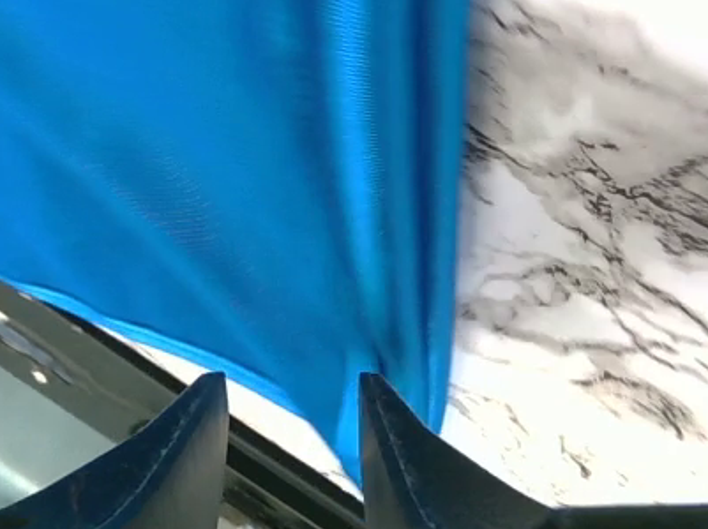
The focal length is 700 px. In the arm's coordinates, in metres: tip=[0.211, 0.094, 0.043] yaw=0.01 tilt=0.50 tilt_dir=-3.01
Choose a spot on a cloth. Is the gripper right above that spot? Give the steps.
Cloth: at (156, 81)
Spot straight below the gripper: (348, 295)
Offset right in the picture ~ -0.048 m
Offset up in the picture ~ 0.042 m
Picture right, in the arm's axes = (cos(yaw), sin(yaw)) = (cos(0.01), sin(0.01)) = (1.000, 0.010)
Picture up, in the arm's axes = (-sin(yaw), cos(yaw)) = (-0.010, 1.000)
Move = offset right * picture right + offset up * picture up = -0.048 * (1.000, 0.010) + 0.042 * (-0.010, 1.000) = (-0.048, 0.042) m
New position = tip + move = (0.211, 0.094) + (-0.048, 0.042) = (0.163, 0.136) m
Distance to move = sqrt((-0.048)**2 + 0.042**2) = 0.064 m
Lined up (within 0.02 m)? 0.064 >= 0.02, so no
